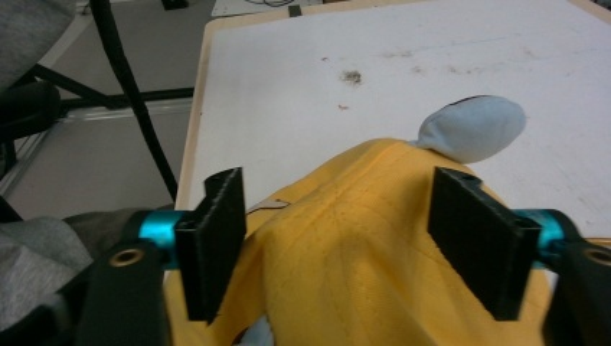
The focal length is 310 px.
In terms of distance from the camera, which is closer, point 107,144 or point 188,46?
point 107,144

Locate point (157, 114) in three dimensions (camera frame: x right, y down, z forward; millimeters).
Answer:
(-639, -250, 1352)

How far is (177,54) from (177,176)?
3.051 ft

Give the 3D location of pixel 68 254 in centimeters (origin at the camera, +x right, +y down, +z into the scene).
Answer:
(-23.3, 8.1, 30.5)

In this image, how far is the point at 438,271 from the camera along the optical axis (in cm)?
10.5

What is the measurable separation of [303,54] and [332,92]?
92 mm

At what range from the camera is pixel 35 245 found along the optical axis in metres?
0.328

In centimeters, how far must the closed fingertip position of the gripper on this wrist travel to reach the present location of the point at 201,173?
19.2

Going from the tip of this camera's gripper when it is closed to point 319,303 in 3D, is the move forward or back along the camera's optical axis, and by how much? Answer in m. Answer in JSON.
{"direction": "back", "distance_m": 0.028}

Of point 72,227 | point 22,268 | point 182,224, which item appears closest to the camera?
point 182,224

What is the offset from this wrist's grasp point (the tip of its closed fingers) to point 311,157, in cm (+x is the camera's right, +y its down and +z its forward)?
(-0.3, -1.9, 16.5)

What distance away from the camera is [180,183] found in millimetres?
272

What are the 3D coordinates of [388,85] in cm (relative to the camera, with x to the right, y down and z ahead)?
(9.0, -9.4, 34.0)

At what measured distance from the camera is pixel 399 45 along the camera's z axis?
1.298 feet

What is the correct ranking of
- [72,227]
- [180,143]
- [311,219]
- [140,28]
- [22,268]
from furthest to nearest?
[140,28] → [180,143] → [72,227] → [22,268] → [311,219]

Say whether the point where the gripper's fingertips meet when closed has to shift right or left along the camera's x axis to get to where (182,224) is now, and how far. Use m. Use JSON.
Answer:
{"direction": "left", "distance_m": 0.036}

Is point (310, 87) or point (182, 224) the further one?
point (310, 87)

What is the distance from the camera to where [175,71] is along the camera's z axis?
1587 millimetres

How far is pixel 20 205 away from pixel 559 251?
58.03 inches

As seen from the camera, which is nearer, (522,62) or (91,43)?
(522,62)

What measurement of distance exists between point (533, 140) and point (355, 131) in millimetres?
156

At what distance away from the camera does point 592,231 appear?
0.213 metres

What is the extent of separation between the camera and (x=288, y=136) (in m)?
0.298

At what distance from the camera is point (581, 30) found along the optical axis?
390 mm

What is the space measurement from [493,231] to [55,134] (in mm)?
1698

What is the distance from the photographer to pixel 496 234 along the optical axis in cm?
7.2

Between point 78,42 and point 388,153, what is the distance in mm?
2415
